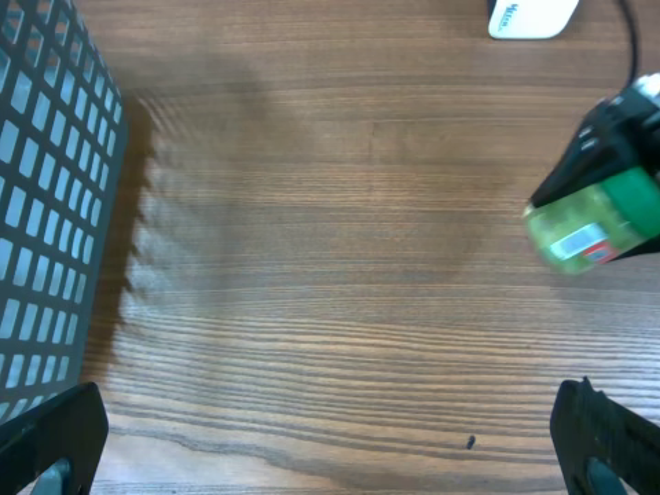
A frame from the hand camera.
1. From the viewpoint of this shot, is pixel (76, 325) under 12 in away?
no
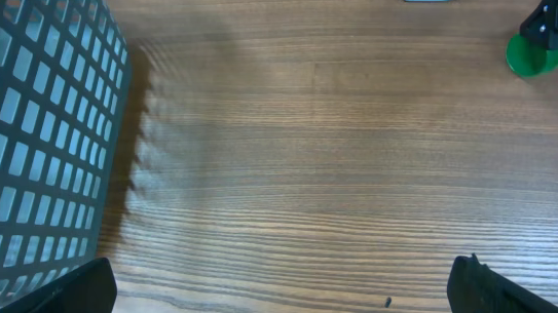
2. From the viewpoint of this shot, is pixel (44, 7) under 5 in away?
no
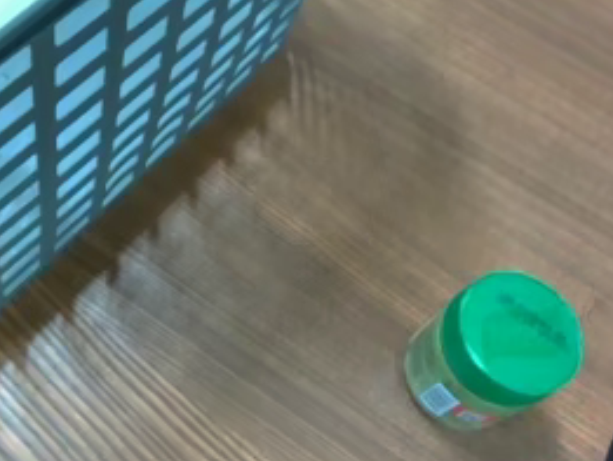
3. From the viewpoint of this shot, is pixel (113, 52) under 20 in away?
yes
